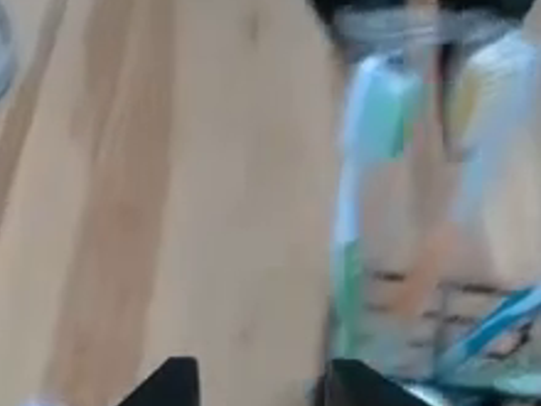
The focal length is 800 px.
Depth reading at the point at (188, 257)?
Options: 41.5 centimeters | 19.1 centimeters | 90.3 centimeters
41.5 centimeters
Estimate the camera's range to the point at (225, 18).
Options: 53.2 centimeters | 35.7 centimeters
53.2 centimeters
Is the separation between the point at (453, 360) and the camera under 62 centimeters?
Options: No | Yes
Yes
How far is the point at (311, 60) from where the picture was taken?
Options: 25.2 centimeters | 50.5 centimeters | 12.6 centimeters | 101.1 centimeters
50.5 centimeters
